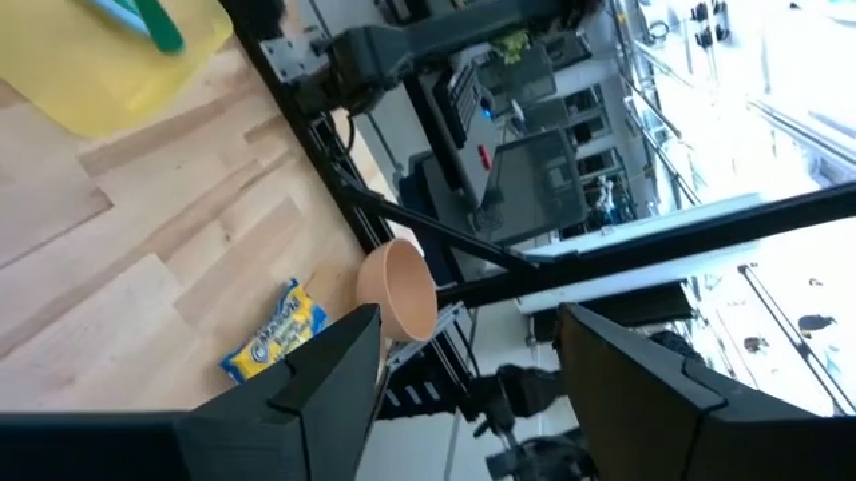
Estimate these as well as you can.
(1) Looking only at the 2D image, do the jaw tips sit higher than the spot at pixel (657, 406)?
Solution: Yes.
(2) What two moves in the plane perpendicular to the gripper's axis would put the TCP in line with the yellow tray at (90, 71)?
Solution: Left: 11.5 in / up: 2.7 in.
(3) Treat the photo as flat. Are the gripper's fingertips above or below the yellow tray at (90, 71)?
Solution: Below.
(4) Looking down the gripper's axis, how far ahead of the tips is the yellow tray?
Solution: About 11.1 in.
